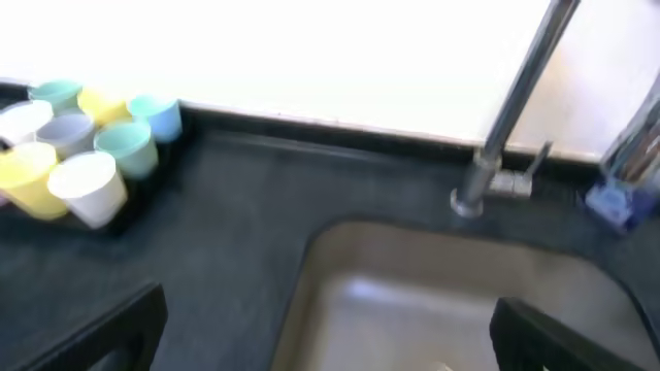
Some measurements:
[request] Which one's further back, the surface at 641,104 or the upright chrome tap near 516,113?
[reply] surface at 641,104
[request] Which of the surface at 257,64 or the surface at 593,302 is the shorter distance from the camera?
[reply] surface at 593,302
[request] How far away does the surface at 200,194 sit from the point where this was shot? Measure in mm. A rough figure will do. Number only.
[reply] 521
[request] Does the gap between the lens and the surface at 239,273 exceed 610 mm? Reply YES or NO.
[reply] NO.
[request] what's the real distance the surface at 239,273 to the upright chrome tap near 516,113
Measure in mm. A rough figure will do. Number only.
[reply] 396
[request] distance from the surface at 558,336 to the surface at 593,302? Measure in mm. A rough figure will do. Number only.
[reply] 467
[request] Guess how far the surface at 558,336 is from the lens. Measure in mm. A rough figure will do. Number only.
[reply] 73
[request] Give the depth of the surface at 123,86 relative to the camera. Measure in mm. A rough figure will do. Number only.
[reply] 617
